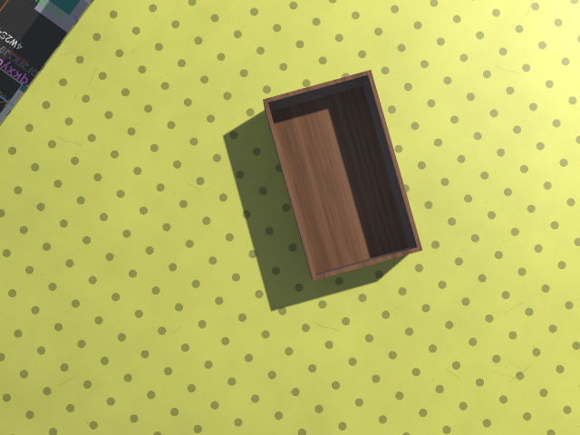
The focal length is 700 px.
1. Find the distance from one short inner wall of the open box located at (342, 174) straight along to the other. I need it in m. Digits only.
0.098
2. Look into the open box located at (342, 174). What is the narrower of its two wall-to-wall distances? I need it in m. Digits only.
0.057
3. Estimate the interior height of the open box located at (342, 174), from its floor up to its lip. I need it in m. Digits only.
0.026
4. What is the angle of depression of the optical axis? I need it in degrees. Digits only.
87
